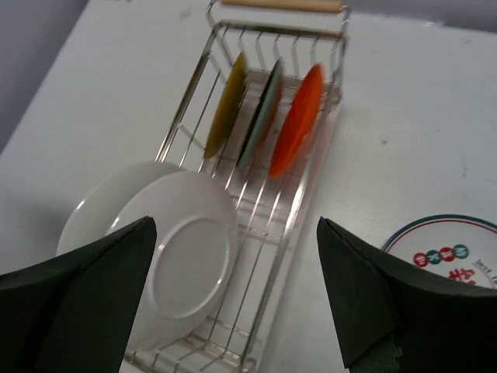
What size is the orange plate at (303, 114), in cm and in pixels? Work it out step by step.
Actual size ~ 12.7 cm
Edges: (278, 175), (321, 67)
Size in the image = sqrt((321 - 278)**2 + (175 - 67)**2) = 116 px
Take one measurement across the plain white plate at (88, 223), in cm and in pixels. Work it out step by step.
Actual size ~ 12.5 cm
Edges: (57, 247), (156, 162)
Size in the image = sqrt((156 - 57)**2 + (247 - 162)**2) = 130 px
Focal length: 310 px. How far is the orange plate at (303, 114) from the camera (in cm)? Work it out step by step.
Depth = focal length * actual size / size in the image = 310 * 12.7 / 116 = 33.9 cm
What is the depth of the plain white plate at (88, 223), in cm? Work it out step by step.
Depth = focal length * actual size / size in the image = 310 * 12.5 / 130 = 29.8 cm
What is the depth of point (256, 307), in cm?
42.9
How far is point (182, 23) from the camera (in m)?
0.610
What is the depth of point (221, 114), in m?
0.350
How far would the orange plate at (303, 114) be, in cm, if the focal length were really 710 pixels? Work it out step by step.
Depth = focal length * actual size / size in the image = 710 * 12.7 / 116 = 77.7 cm
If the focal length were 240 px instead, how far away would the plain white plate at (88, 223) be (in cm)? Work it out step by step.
Depth = focal length * actual size / size in the image = 240 * 12.5 / 130 = 23.1 cm
